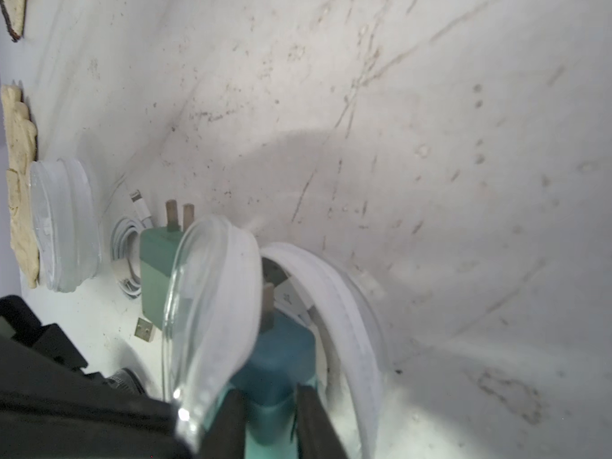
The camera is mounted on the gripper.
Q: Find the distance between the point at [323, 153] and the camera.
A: roughly 0.113 m
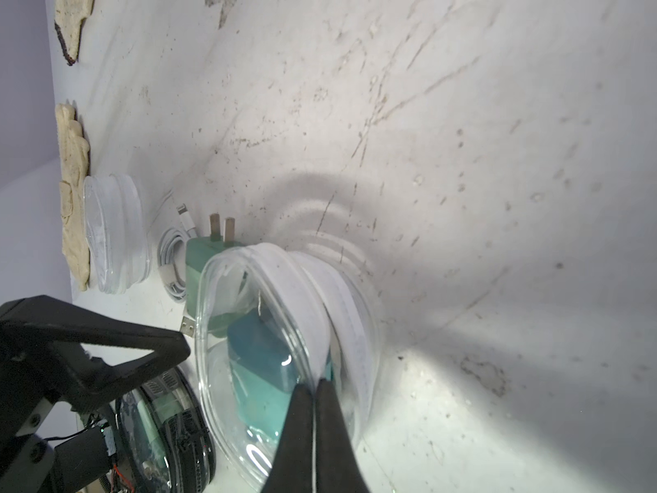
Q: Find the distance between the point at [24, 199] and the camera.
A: roughly 0.471 m
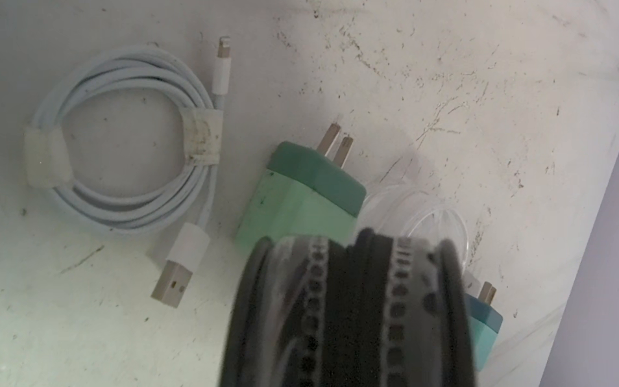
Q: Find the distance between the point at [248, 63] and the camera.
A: roughly 0.171 m
